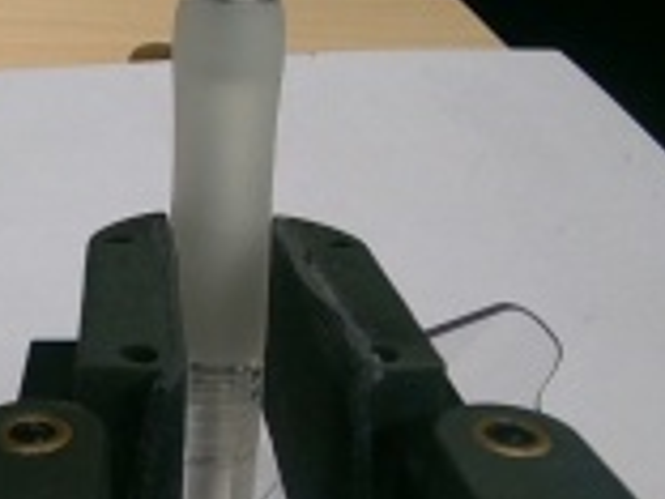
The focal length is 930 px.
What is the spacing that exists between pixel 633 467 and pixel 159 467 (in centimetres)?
30.1

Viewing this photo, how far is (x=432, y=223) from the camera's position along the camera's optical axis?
39.0 cm

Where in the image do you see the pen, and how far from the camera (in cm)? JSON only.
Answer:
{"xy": [228, 206], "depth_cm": 10.1}

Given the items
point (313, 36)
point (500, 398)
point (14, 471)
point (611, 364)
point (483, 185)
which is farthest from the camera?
point (313, 36)

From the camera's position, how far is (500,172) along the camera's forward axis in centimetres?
44.2

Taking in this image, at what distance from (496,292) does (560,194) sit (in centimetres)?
9.4

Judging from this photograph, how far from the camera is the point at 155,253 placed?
0.099 m

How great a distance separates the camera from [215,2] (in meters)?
0.099

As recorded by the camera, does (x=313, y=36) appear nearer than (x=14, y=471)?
No

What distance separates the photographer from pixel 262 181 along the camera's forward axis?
10.3cm

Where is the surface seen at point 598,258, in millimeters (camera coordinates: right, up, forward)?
(113, -4, 433)

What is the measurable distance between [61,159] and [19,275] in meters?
0.058

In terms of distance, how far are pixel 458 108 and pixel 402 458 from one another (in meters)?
0.394

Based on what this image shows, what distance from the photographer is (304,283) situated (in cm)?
9.6

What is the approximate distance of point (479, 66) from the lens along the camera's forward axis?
0.506 meters

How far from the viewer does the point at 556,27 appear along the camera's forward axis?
1.051m

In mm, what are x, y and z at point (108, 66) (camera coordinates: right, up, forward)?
(-89, 73, 363)

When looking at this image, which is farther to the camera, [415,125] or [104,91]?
[415,125]
